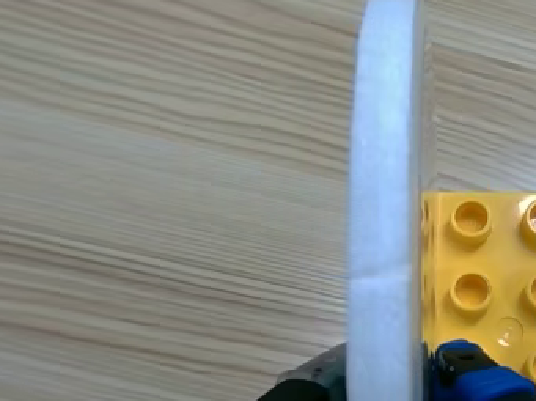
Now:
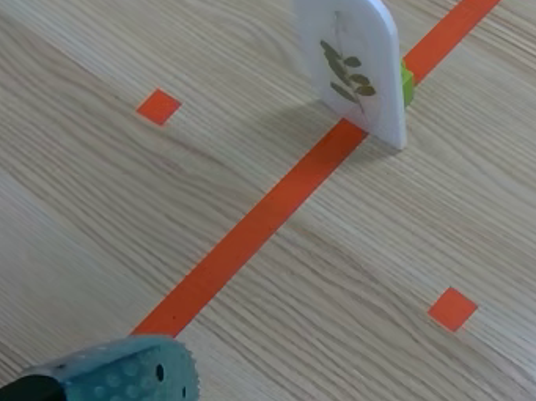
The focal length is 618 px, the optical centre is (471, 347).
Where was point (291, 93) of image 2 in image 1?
out of view
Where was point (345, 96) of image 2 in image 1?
out of view
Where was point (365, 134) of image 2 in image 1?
out of view
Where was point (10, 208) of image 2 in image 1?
out of view
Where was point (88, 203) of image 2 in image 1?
out of view
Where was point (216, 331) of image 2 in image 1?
out of view
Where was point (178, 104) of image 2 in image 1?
out of view
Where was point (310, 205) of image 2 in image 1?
out of view
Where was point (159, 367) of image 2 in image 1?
on the gripper
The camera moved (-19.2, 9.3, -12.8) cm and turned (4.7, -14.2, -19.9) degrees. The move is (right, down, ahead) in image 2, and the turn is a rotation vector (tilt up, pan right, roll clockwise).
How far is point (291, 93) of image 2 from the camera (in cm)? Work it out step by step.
In image 1: out of view, so can't triangulate
Depth ≈ 37.8 cm
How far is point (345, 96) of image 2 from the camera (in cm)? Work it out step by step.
In image 1: out of view, so can't triangulate
Depth ≈ 35.0 cm
